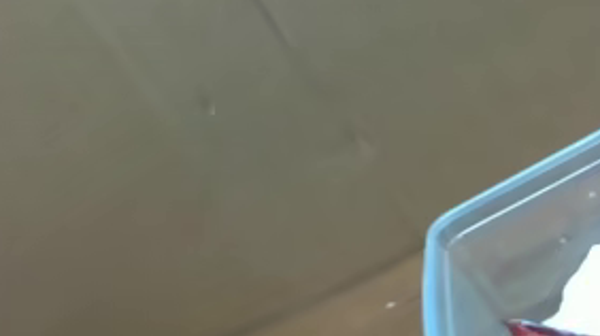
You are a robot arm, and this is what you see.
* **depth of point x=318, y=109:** 64 centimeters
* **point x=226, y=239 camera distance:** 72 centimeters
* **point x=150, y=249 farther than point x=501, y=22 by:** 17 centimeters
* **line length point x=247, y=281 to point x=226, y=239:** 5 centimeters
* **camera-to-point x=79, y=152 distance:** 71 centimeters
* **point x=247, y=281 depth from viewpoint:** 74 centimeters
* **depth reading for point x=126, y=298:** 78 centimeters
